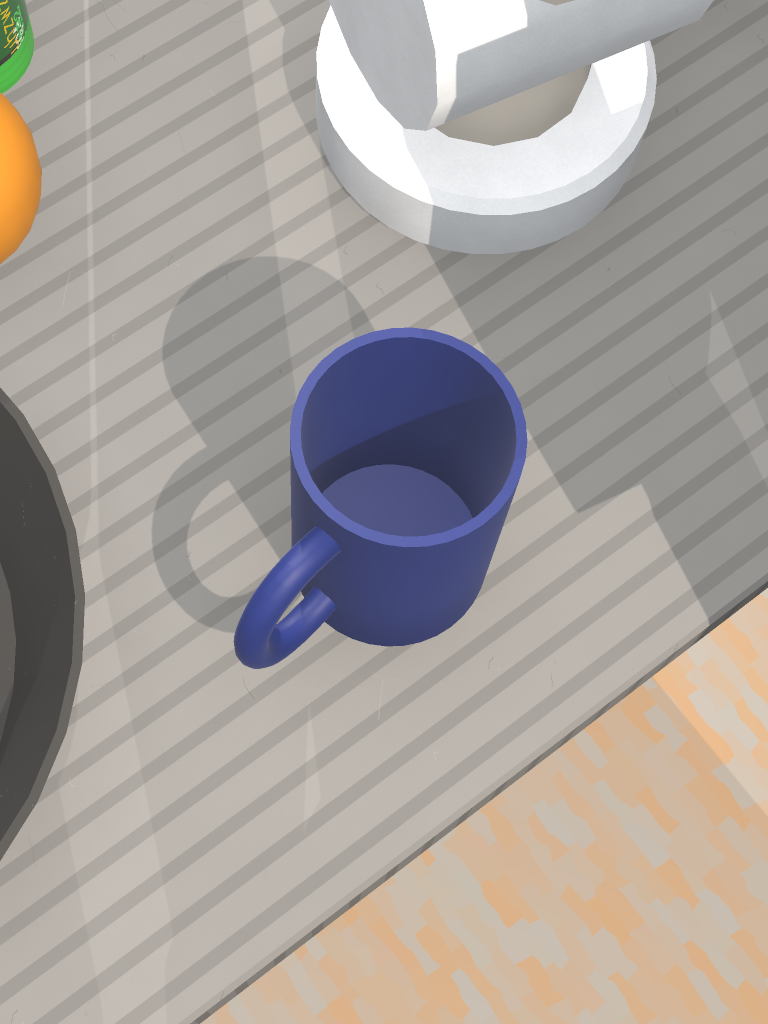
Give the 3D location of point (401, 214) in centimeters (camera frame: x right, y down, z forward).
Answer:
(0.6, -10.4, 56.1)

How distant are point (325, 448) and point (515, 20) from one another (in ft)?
0.458

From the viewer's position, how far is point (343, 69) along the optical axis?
0.559 m

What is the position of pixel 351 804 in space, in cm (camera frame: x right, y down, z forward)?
(-1.0, 9.2, 50.7)

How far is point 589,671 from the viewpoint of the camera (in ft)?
1.724

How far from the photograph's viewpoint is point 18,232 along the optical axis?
1.752 ft

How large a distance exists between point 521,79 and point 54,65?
195 mm

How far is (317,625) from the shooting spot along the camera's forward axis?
0.500 m

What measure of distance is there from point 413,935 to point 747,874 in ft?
0.833

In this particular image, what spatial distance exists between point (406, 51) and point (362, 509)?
0.148 metres

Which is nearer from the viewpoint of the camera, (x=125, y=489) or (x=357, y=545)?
(x=357, y=545)

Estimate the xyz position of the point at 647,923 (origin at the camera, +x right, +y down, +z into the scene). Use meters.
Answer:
(0.194, 0.303, 1.186)

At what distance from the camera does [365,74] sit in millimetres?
533

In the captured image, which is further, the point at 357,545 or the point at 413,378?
the point at 413,378

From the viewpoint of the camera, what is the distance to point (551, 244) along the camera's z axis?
0.579m

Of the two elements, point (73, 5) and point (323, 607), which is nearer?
point (323, 607)

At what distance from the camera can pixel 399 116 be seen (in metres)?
0.518

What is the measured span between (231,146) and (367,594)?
19.9 centimetres

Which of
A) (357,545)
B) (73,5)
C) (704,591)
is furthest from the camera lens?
(73,5)

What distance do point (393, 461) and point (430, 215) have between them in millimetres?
87

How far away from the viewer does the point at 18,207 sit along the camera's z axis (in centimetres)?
52.7

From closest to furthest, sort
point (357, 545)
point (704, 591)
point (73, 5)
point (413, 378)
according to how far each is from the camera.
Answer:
point (357, 545)
point (413, 378)
point (704, 591)
point (73, 5)

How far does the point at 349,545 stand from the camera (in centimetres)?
44.2
